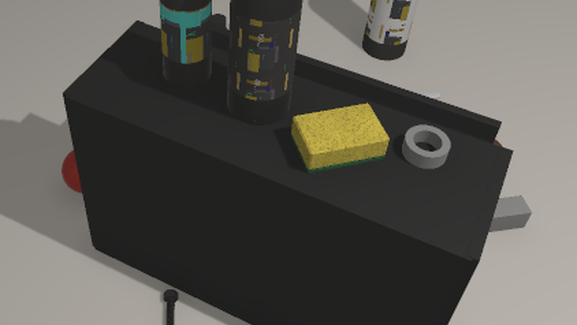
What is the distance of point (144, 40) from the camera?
2.930 feet

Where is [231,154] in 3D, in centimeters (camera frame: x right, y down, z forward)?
(-6.4, -0.8, 77.2)

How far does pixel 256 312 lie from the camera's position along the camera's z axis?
962 millimetres

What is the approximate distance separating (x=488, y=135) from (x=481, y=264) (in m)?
0.296

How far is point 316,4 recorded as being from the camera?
152.0 centimetres

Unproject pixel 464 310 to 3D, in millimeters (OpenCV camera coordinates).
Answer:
(250, 213, 1044)

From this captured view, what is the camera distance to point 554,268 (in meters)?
1.109

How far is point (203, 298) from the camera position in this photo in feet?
3.291

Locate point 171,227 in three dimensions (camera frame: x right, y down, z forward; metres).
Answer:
(-0.155, 0.086, 0.908)

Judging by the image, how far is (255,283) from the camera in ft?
2.995

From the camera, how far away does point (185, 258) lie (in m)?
0.948

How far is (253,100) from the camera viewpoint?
2.550 feet

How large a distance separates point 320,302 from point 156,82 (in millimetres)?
340

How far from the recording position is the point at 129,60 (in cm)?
86.3
